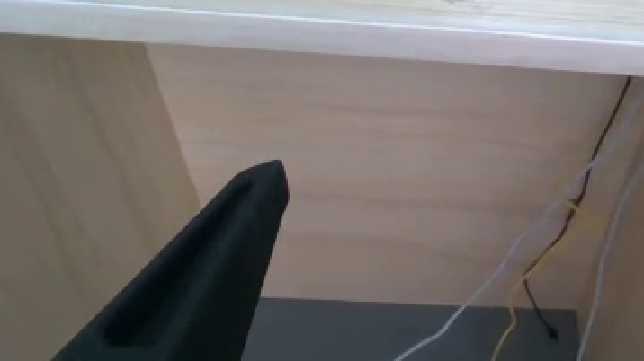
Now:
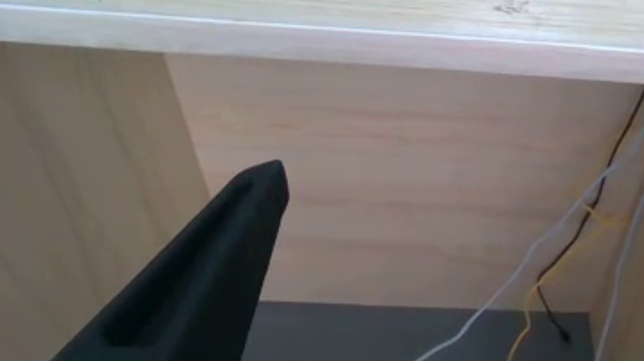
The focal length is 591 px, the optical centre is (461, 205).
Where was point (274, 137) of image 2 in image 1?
[254, 132]
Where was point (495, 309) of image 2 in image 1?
[480, 306]
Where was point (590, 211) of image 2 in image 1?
[574, 207]
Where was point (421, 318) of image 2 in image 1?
[408, 314]
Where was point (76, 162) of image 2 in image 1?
[54, 155]
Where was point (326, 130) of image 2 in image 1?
[309, 125]
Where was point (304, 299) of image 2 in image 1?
[292, 294]
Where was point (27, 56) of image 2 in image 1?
[2, 49]
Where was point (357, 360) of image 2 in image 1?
[343, 355]
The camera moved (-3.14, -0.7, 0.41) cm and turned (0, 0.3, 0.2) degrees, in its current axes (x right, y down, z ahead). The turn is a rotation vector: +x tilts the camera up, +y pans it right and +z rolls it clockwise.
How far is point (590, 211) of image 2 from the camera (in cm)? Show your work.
Match in image 1: (574, 207)
Lens distortion: small
Corrected for the turn = (574, 207) rotated by (0, -0.3, -0.2) degrees = (571, 207)
Disparity in x = 571 - 590 = -19 px
Pixels from centre = 571 - 461 = 110 px
Depth = (focal length * move right - pixels from centre * move ahead) / disparity = (591 * (-3.14) - 110 * 0.41) / (-19) = (-1855.74 - 45.1) / (-19) = -1900.84 / (-19) = 100.0 cm
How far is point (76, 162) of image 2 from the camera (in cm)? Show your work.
Match in image 1: (54, 155)
Lens distortion: small
Corrected for the turn = (54, 155) rotated by (0, -0.3, -0.2) degrees = (49, 156)
Disparity in x = 49 - 76 = -27 px
Pixels from centre = 49 - 461 = -412 px
Depth = (focal length * move right - pixels from centre * move ahead) / disparity = (591 * (-3.14) - (-412) * 0.41) / (-27) = (-1855.74 - (-168.92)) / (-27) = -1686.82 / (-27) = 62.5 cm
